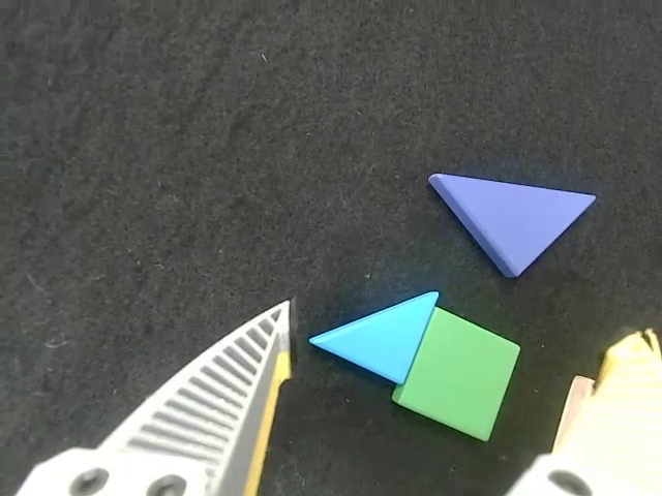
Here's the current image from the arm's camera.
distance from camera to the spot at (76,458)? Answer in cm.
7.3 centimetres.
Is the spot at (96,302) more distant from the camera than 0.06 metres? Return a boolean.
True
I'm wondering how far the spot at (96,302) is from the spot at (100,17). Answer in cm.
9.3 centimetres.
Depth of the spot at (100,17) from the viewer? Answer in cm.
15.5 centimetres.
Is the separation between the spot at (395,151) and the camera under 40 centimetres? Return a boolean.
True
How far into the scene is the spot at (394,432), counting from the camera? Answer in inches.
6.3 inches.
